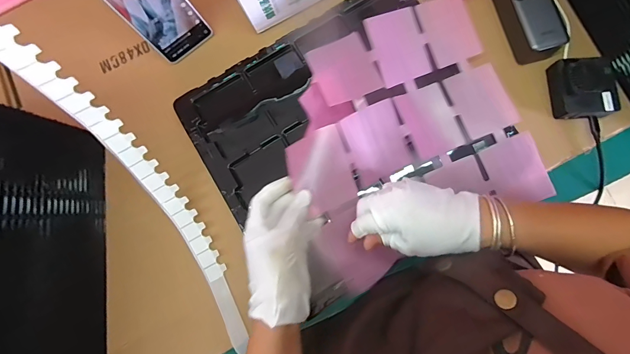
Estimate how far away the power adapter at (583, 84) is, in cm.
47.5
